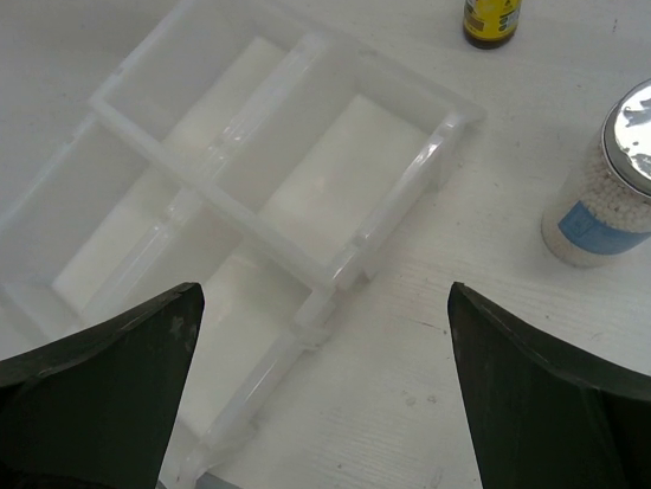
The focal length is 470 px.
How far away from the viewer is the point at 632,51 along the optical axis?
1.169ft

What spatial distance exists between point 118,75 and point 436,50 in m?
0.259

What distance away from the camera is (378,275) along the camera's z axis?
0.358 m

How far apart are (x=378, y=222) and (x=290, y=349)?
0.096 metres

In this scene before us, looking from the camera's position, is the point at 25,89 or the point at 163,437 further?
the point at 25,89

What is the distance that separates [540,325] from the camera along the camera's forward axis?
322mm

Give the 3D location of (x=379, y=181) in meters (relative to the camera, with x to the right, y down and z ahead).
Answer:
(0.044, -0.051, 0.375)

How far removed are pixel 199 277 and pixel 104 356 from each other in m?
0.285

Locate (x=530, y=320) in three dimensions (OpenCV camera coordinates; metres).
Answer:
(0.147, 0.054, 0.324)

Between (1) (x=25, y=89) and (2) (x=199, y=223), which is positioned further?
(1) (x=25, y=89)

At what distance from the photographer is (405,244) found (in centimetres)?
35.9

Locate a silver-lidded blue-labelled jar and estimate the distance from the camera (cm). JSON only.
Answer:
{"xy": [639, 167], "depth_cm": 19.3}

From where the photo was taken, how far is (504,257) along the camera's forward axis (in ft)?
1.113

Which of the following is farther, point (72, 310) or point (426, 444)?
point (72, 310)

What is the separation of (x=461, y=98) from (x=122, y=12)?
365 mm

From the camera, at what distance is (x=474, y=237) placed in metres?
0.348

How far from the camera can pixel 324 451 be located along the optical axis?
334 millimetres

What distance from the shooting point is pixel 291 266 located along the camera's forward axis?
28.8 cm
